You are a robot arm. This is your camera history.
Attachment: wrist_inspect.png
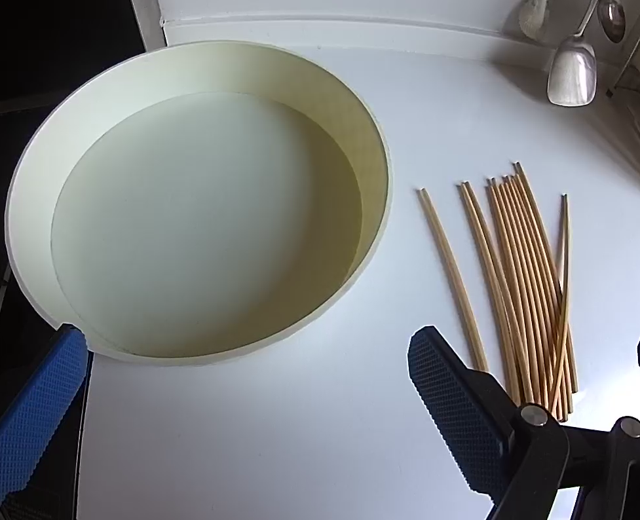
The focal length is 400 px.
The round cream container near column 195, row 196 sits 30.6 centimetres from the camera.
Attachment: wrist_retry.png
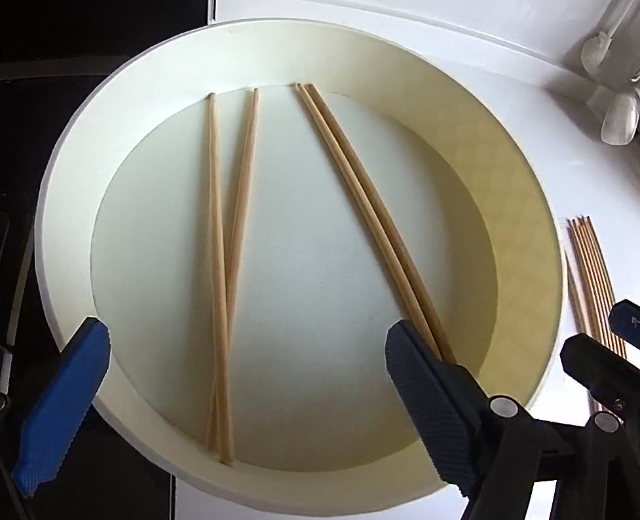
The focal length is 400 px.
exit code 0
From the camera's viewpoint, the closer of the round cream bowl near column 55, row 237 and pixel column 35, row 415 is pixel column 35, row 415.
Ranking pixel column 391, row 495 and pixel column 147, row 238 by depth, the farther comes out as pixel column 147, row 238.
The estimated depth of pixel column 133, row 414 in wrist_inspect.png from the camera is 25.2 centimetres.
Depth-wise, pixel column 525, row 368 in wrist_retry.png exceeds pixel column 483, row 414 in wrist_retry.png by 11.4 centimetres.
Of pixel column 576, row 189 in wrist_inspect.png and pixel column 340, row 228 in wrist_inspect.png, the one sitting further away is pixel column 576, row 189 in wrist_inspect.png.
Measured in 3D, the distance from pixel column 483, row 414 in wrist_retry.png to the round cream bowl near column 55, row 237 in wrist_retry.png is 17.6 centimetres.
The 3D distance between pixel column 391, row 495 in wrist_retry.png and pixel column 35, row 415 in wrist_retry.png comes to 13.3 centimetres.
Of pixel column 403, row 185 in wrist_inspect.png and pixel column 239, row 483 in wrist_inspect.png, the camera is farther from pixel column 403, row 185 in wrist_inspect.png.
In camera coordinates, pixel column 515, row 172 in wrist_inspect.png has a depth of 38.2 centimetres.
